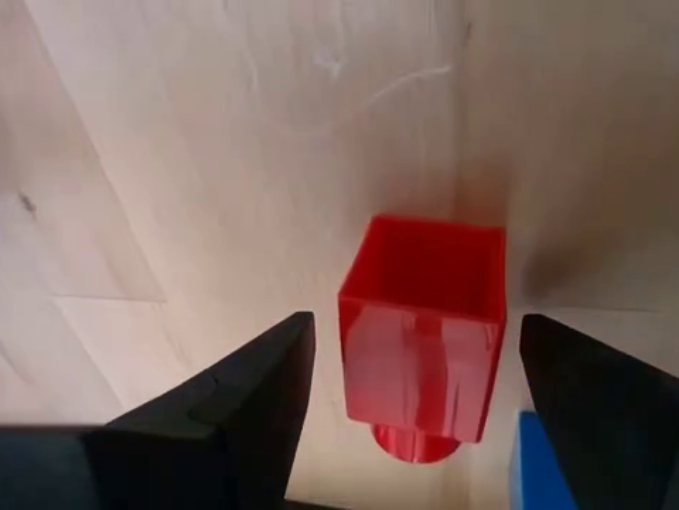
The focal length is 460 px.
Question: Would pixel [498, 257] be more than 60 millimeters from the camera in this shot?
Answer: Yes

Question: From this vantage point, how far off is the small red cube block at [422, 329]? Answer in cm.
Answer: Roughly 8 centimeters from the viewpoint.

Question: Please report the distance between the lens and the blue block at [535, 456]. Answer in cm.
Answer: 12 centimeters.

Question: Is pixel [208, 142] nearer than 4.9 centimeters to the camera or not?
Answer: No

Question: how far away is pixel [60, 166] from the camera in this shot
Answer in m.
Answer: I'd say 0.13 meters.

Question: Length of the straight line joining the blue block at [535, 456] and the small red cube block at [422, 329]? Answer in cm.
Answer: Roughly 7 centimeters in a straight line.

